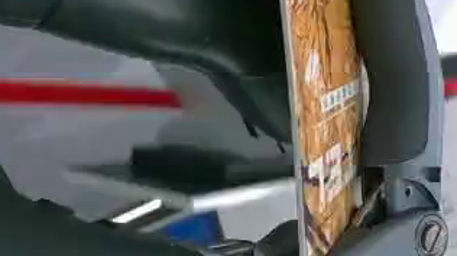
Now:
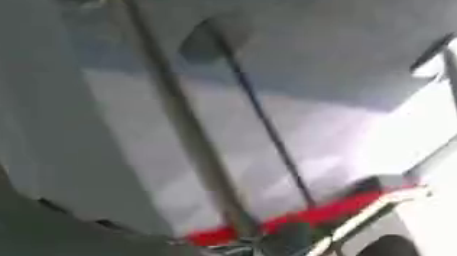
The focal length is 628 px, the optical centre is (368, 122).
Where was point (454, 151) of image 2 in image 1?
out of view
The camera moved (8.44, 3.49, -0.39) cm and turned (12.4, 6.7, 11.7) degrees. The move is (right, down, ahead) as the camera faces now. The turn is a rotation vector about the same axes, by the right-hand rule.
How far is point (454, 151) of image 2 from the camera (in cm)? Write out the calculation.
In image 1: out of view, so can't triangulate
Estimated depth ≈ 649.9 cm
